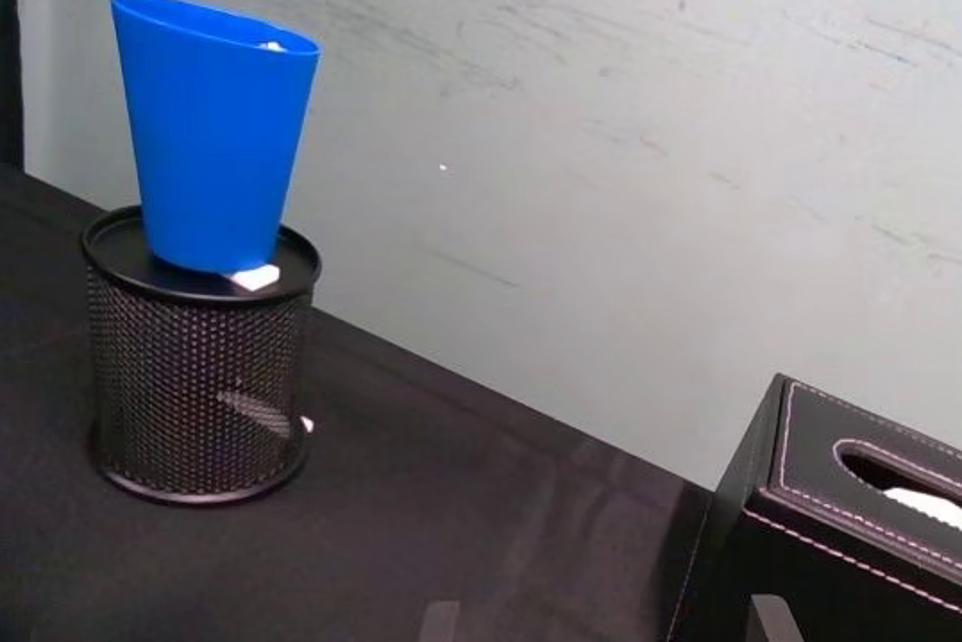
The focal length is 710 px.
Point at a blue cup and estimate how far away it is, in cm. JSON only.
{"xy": [213, 135], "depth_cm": 22.4}
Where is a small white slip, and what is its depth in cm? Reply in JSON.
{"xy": [256, 278], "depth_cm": 26.1}
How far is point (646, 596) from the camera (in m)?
0.324
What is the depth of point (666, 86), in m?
0.630
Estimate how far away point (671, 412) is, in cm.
75.2
